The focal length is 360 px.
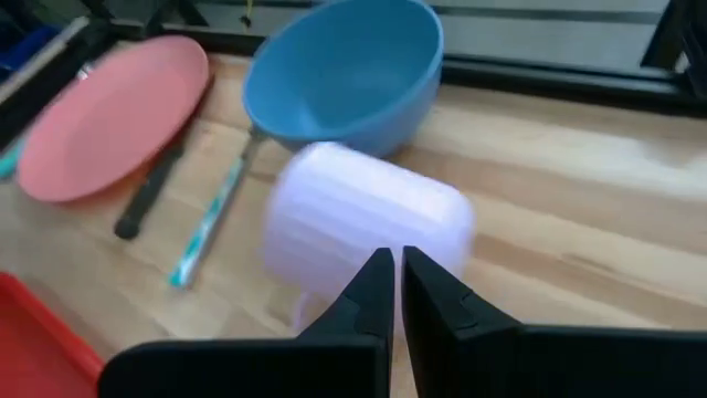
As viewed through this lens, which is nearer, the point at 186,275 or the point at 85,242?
the point at 186,275

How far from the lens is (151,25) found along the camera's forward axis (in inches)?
19.07

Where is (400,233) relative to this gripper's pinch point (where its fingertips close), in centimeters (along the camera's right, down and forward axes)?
(0.7, -0.4, 5.4)

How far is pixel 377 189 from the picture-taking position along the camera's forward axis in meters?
0.174

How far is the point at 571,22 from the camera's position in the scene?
1451mm

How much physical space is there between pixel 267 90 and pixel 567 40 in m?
1.534

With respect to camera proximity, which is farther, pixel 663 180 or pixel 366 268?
pixel 663 180

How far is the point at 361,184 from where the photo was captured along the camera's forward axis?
177 millimetres

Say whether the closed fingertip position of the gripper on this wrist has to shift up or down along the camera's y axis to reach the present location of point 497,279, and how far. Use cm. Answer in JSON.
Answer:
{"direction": "down", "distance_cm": 2.9}

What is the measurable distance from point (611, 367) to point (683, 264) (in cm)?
21.9

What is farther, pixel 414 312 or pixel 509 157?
pixel 509 157

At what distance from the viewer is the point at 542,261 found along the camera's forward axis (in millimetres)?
214

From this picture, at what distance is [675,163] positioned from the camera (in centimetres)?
22.1

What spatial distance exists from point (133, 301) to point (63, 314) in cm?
7.1

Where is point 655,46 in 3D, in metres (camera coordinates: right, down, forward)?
(0.220, -0.116, 0.266)

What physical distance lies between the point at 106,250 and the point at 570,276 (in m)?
0.373

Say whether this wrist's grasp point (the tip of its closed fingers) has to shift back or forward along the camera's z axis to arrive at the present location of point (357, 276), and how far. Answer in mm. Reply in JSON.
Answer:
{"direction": "back", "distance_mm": 27}

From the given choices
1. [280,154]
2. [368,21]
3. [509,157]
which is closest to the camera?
[509,157]

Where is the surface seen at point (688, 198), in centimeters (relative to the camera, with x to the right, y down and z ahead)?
(19.2, -0.2, 20.9)

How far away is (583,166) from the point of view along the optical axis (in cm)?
23.7

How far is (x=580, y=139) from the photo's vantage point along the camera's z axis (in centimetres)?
24.8

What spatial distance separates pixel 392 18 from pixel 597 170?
0.184m

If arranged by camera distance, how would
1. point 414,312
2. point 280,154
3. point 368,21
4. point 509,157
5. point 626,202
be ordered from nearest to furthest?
point 414,312
point 626,202
point 509,157
point 368,21
point 280,154

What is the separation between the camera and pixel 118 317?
0.921 feet

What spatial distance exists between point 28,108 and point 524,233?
65.7cm

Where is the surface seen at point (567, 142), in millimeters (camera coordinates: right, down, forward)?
(144, -41, 250)

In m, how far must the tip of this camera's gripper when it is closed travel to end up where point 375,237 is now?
0.057
